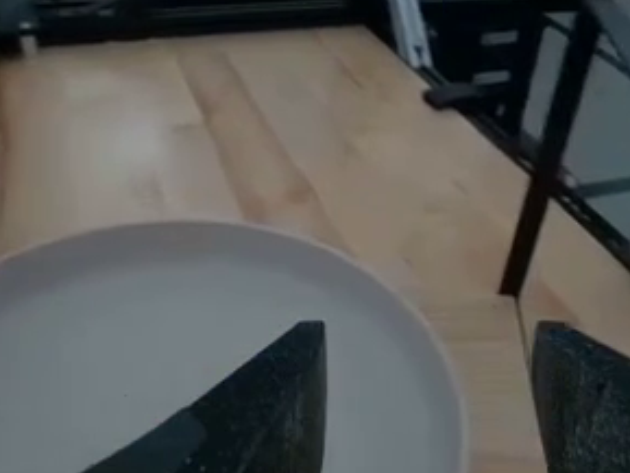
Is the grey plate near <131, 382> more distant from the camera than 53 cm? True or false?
false
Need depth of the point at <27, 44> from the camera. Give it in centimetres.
The point at <27, 44> appears at a camera distance of 62.2 cm.
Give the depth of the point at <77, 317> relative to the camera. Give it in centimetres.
Looking through the camera, the point at <77, 317> is about 29.2 cm away.
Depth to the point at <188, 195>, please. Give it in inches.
Seen from the camera, the point at <188, 195> lies at a depth of 18.1 in.
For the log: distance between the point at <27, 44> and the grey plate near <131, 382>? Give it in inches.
The direct distance between the point at <27, 44> and the grey plate near <131, 382> works out to 17.8 in.
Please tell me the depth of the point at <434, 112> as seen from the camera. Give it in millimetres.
The estimated depth of the point at <434, 112> from the camera is 576 mm.
